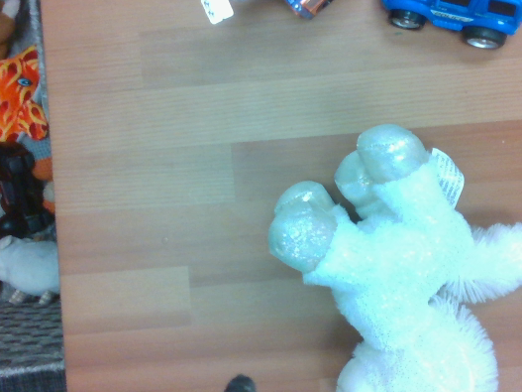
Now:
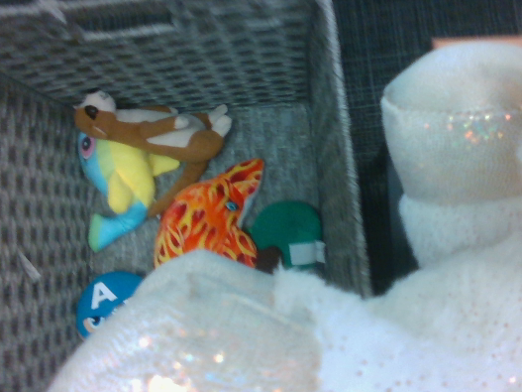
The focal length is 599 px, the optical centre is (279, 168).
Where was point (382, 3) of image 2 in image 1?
out of view
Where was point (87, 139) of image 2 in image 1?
out of view
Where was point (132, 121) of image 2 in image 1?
out of view
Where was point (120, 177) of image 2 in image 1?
out of view
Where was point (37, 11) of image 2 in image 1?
out of view
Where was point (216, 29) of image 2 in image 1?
out of view
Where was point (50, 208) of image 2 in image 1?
out of view
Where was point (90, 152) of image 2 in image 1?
out of view
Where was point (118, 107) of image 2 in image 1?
out of view
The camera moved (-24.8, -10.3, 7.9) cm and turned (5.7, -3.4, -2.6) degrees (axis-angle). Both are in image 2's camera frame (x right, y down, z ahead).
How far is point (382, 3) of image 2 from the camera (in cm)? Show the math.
In image 1: out of view, so can't triangulate
Estimated depth ≈ 89.2 cm
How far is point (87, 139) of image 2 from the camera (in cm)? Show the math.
In image 1: out of view, so can't triangulate
Estimated depth ≈ 86.8 cm
